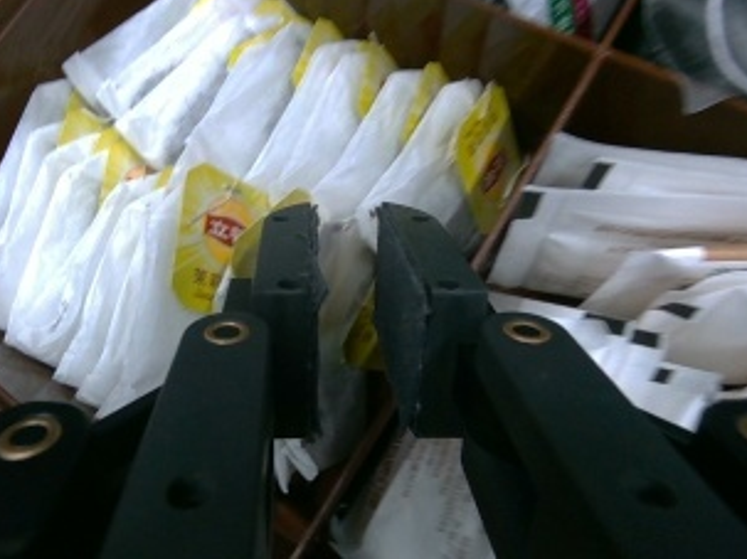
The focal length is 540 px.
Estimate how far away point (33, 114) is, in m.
0.14
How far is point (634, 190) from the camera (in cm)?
10.5
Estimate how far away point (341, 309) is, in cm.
11.2
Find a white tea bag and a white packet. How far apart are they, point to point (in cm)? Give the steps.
White tea bag: pixel (48, 313), depth ~ 13.4 cm
White packet: pixel (43, 112), depth ~ 14.6 cm
Difference across the image ~ 5.5 cm
Depth difference = 14.6 - 13.4 = 1.2 cm
Straight-line distance = sqrt(difference across the image**2 + depth difference**2) = sqrt(5.5**2 + 1.2**2) = 5.6 cm
